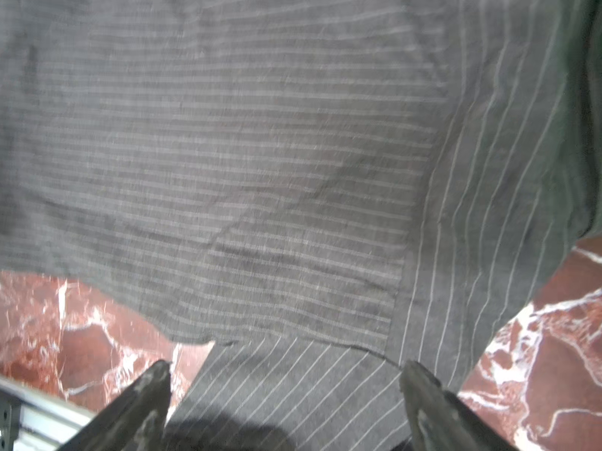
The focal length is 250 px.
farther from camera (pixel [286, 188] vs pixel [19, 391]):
Pixel [19, 391].
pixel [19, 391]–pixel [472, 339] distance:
20.7 inches.
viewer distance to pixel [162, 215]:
9.9 inches.
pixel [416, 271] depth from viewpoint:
8.3 inches.
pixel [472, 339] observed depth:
8.0 inches.
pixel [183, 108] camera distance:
9.8 inches.
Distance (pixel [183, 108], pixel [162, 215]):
4.1 inches.
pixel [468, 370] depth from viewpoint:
8.1 inches.
